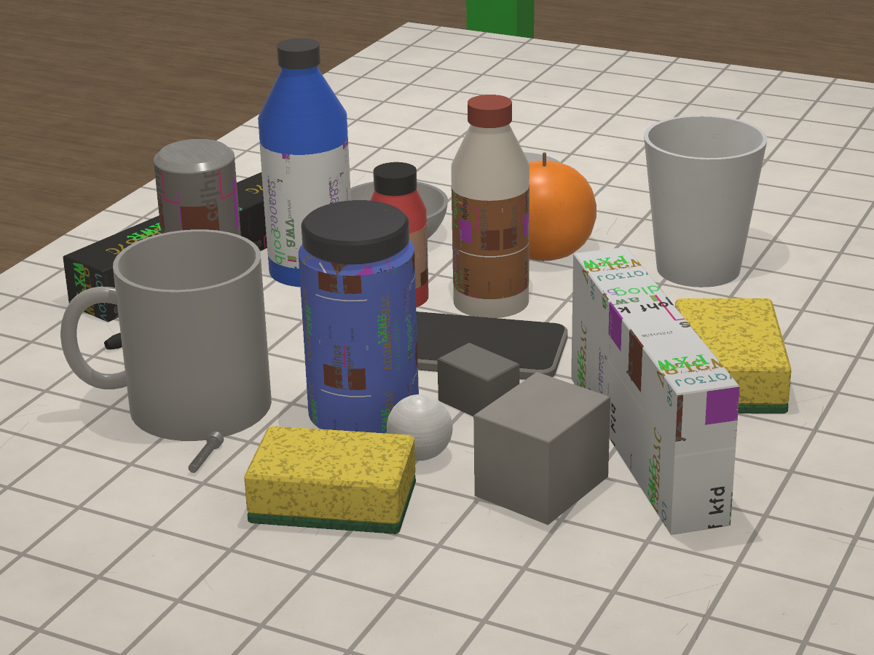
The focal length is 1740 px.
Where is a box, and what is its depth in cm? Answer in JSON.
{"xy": [655, 389], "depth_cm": 97.0}
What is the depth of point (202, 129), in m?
3.870
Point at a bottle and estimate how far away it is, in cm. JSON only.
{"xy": [299, 153], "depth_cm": 122.1}
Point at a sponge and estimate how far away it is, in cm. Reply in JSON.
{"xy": [331, 479], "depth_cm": 97.6}
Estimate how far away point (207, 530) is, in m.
0.991
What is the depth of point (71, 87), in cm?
413.3
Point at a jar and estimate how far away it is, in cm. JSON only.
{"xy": [357, 314], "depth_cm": 102.8}
